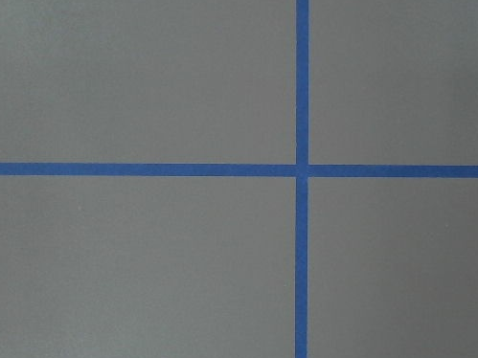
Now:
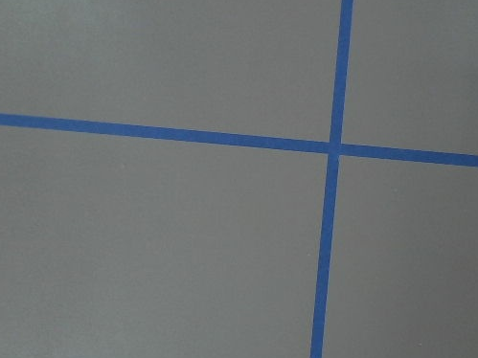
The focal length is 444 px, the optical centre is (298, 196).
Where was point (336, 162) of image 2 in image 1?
[305, 184]
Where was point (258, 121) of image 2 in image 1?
[218, 147]
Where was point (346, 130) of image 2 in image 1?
[313, 150]
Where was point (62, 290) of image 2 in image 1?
[31, 341]
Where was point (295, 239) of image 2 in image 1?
[268, 270]
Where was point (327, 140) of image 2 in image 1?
[293, 162]
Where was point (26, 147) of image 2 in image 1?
out of view
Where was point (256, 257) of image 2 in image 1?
[228, 292]
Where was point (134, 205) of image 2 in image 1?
[96, 247]
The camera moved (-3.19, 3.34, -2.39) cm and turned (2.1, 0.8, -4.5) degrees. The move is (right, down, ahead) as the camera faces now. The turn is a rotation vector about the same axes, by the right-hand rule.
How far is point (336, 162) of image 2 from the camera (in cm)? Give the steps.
Same point in image 1: (305, 184)
Lens distortion: small
Corrected for the turn = (305, 184) rotated by (-2.1, -0.8, 4.5) degrees = (299, 201)
Parallax in y = 201 - 162 = 39 px
Pixels from centre = 201 - 196 = 5 px
Depth = (focal length * move down - pixels from centre * move ahead) / parallax = (444 * 3.34 - 5 * (-2.39)) / 39 = (1482.96 - (-11.95)) / 39 = 1494.91 / 39 = 38.3 cm
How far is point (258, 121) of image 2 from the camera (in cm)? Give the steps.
Same point in image 1: (218, 147)
Lens distortion: small
Corrected for the turn = (218, 147) rotated by (-2.1, -0.8, 4.5) degrees = (215, 157)
Parallax in x = 215 - 258 = -43 px
Pixels from centre = 215 - 298 = -83 px
Depth = (focal length * move right - pixels from centre * move ahead) / parallax = (444 * (-3.19) - (-83) * (-2.39)) / (-43) = (-1416.36 - 198.37) / (-43) = -1614.73 / (-43) = 37.6 cm
